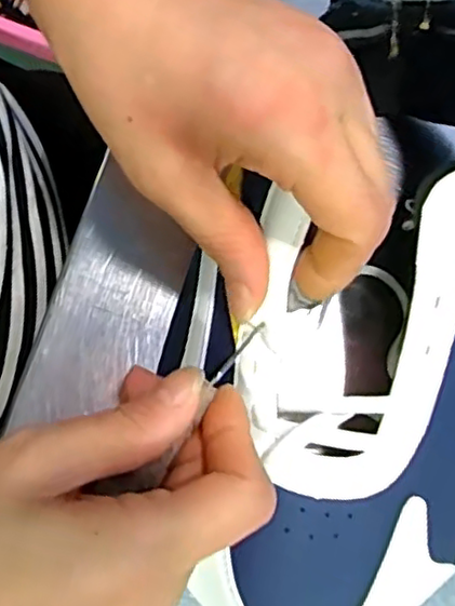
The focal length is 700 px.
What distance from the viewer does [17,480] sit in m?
0.189

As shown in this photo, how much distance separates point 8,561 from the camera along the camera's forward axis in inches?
7.00

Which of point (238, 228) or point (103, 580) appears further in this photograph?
point (238, 228)

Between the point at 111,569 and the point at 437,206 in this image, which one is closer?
the point at 111,569

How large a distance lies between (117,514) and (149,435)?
0.103ft

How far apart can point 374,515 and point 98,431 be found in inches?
4.02

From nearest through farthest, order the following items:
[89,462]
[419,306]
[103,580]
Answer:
1. [103,580]
2. [89,462]
3. [419,306]

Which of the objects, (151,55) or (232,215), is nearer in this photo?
(151,55)

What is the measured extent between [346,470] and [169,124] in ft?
0.427

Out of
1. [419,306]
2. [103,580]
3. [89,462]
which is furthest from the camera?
[419,306]

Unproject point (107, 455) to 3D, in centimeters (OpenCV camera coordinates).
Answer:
(-3.4, 4.3, 20.3)

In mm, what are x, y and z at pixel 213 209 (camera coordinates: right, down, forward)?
(-4, -28, 209)

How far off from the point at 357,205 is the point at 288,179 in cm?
2.0

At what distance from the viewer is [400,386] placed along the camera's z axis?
23.5 cm

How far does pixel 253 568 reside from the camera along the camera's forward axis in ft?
0.798

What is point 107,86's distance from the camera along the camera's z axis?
0.627 feet

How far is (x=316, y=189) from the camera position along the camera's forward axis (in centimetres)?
18.6

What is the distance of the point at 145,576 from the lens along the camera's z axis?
0.181 m

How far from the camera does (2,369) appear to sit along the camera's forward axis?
316 mm

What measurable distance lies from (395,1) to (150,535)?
0.192m

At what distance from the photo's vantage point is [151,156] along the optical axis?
0.198 m

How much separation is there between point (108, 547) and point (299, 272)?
3.77 inches

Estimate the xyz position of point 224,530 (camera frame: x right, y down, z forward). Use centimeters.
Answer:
(-0.1, 6.1, 19.4)
